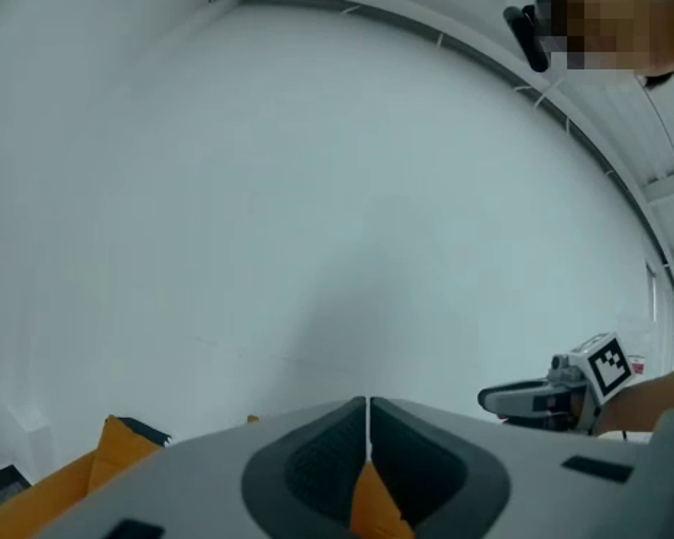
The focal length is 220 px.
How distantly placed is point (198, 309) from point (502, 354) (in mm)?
901

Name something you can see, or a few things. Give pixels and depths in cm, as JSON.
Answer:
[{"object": "white wall", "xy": [262, 208], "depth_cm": 57.7}]

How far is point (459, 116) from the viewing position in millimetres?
762

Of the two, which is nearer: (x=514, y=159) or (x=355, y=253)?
(x=355, y=253)

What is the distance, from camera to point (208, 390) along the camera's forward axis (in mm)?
463

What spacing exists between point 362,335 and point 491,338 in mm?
424

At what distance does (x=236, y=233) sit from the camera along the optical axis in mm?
555

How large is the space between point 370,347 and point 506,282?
20.71 inches

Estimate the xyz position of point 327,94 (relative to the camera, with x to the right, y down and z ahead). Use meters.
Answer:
(-0.049, -0.639, 0.696)

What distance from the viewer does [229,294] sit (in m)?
0.521

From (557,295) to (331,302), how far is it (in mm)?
911

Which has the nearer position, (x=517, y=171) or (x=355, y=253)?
(x=355, y=253)

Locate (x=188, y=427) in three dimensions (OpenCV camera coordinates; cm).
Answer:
(-39.6, 39.1, 43.0)

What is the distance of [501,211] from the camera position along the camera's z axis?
0.676 meters

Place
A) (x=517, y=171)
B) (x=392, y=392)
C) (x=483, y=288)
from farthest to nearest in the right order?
(x=517, y=171) → (x=483, y=288) → (x=392, y=392)

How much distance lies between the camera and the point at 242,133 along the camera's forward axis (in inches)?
24.41

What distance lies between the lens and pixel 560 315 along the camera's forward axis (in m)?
0.608

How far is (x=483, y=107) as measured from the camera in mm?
806
